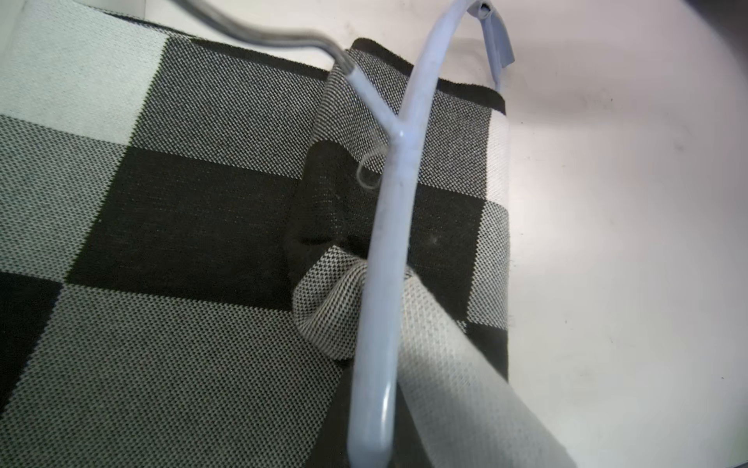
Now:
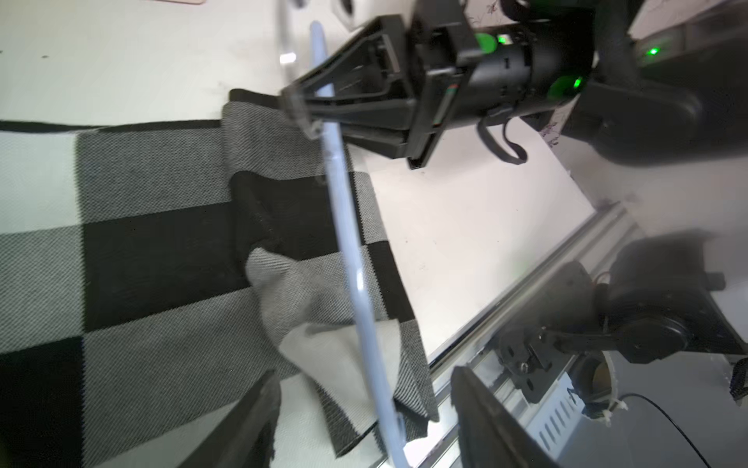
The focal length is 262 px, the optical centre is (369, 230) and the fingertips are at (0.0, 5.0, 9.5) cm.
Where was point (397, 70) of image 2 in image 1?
out of view
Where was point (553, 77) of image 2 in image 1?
out of view
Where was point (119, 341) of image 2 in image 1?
[97, 310]
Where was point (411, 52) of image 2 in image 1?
out of view
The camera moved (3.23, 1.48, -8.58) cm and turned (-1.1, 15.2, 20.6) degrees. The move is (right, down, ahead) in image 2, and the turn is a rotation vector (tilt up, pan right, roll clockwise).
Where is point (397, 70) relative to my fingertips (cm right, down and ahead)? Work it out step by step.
Same point in image 1: out of view, so can't triangulate
Estimated depth ≈ 14.0 cm
Right of the camera ≈ 1.5 cm
Down from the camera ≈ -8.0 cm
Offset = (right, down, depth) − fingertips = (1.5, -8.0, 14.0) − (0.0, 5.0, 9.5) = (1.5, -13.0, 4.5) cm
Would closing now pinch that exact spot? no
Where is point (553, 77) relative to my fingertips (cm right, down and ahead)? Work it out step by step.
Same point in image 1: out of view, so can't triangulate
Estimated depth ≈ 15.8 cm
Right of the camera ≈ 11.2 cm
Down from the camera ≈ -8.7 cm
Offset = (right, down, depth) − fingertips = (11.2, -8.7, 15.8) − (0.0, 5.0, 9.5) = (11.2, -13.7, 6.3) cm
Would closing now pinch that exact spot? no
